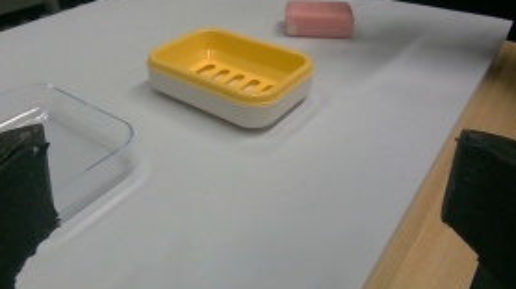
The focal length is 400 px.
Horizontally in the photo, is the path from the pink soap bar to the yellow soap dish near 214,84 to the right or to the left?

left

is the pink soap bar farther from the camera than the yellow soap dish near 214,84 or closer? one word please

farther

